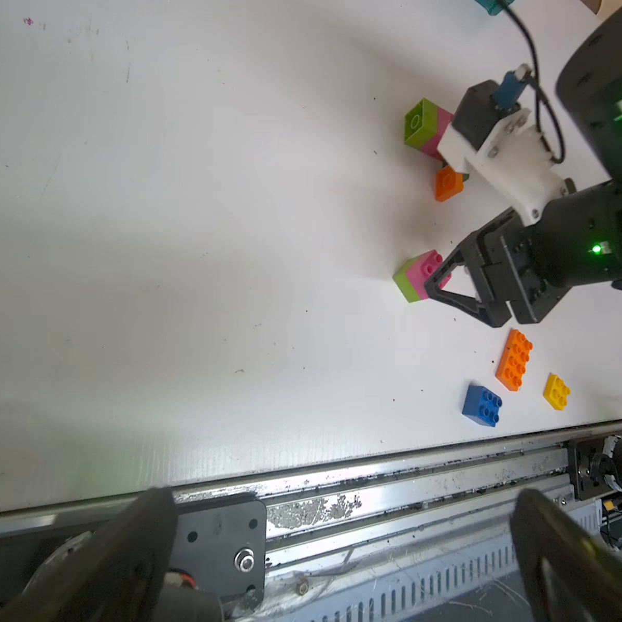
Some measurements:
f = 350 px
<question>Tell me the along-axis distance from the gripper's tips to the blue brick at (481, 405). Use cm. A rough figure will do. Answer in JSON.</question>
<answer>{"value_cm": 22}</answer>
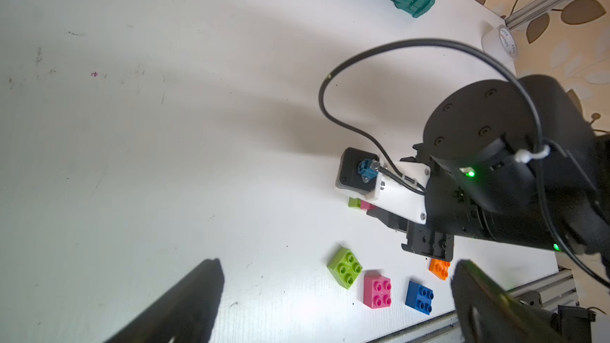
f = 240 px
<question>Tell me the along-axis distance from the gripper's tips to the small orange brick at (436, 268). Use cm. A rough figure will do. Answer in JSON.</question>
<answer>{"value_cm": 19}</answer>
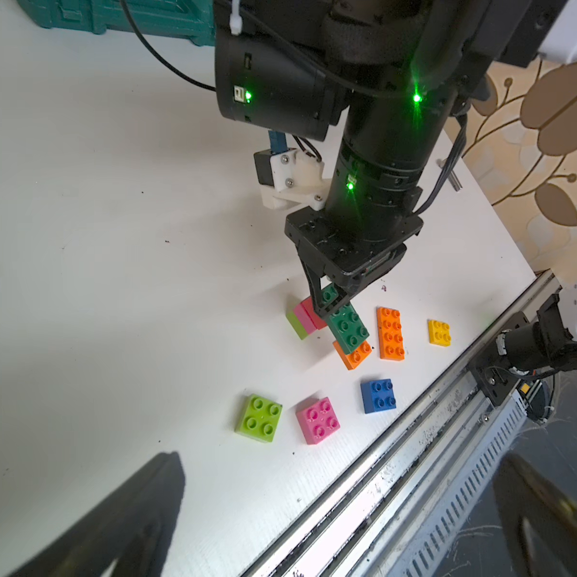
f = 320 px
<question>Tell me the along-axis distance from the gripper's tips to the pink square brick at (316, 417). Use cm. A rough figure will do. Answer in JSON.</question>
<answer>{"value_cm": 16}</answer>
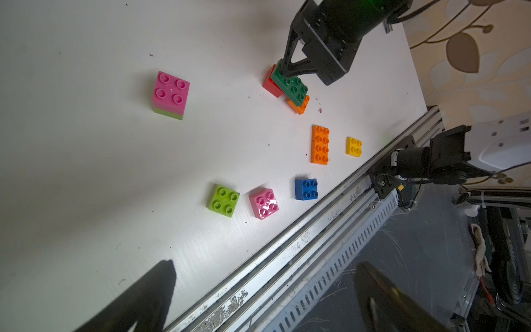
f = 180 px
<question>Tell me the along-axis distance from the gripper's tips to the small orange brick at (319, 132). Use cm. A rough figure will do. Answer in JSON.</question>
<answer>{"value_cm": 25}</answer>
